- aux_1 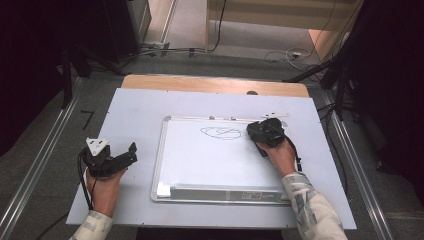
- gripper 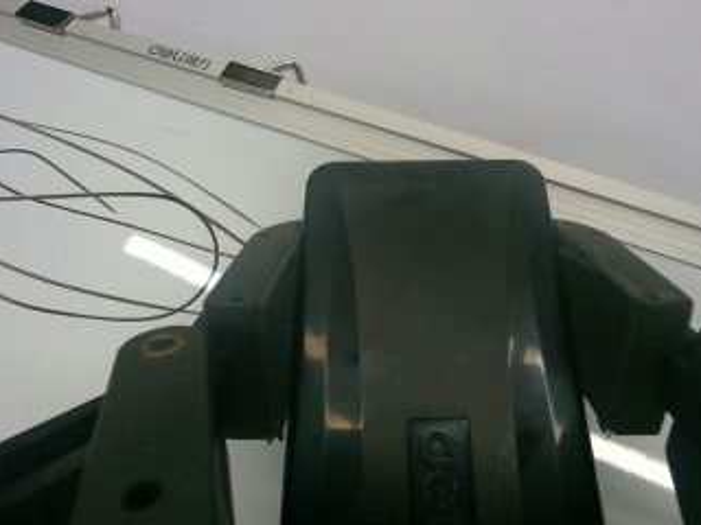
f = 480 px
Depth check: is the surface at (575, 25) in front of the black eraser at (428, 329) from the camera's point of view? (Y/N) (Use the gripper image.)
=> N
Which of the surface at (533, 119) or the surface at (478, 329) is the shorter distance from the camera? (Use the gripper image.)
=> the surface at (478, 329)
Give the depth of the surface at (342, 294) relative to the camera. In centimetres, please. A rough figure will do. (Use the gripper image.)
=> approx. 8cm
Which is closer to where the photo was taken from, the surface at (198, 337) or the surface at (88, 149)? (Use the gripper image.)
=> the surface at (198, 337)
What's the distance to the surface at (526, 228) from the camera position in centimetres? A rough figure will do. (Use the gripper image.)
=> approx. 9cm
